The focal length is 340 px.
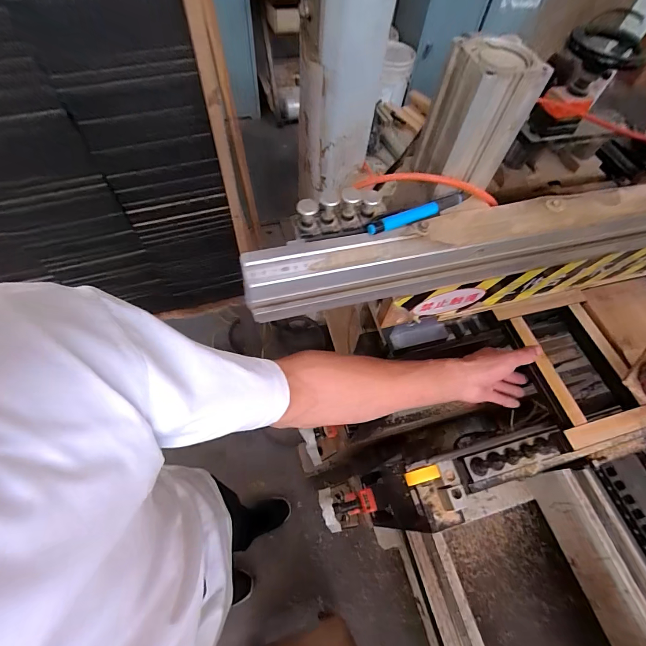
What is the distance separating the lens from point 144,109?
1.709 feet

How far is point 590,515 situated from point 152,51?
167.5 cm

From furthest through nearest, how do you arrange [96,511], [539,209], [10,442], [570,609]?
[570,609] → [539,209] → [96,511] → [10,442]

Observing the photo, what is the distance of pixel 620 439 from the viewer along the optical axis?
26.81 inches

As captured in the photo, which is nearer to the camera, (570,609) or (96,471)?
(96,471)

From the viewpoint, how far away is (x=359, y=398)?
41.1cm

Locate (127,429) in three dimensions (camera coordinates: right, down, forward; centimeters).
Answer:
(-12.3, 6.7, 21.5)

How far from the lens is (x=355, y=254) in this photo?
1.099 feet

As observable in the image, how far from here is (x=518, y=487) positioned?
1369 millimetres

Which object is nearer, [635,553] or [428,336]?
[428,336]

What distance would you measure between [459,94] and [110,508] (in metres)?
0.400

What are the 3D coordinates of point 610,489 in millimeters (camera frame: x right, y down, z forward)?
(1128, 654, 1342)

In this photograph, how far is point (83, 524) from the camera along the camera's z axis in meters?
0.180

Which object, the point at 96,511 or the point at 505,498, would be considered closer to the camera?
the point at 96,511

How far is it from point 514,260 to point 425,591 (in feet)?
3.374

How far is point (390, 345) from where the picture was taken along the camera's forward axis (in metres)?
0.590

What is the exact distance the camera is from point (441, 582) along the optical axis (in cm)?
101.1

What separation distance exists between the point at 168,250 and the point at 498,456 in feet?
2.565

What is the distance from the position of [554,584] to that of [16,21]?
205.5 cm

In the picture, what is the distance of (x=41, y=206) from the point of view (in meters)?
0.583

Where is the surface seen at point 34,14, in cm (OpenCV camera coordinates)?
(-33.3, -35.5, 39.4)

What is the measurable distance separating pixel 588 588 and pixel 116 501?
166.1 cm

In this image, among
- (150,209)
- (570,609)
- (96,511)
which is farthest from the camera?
(570,609)
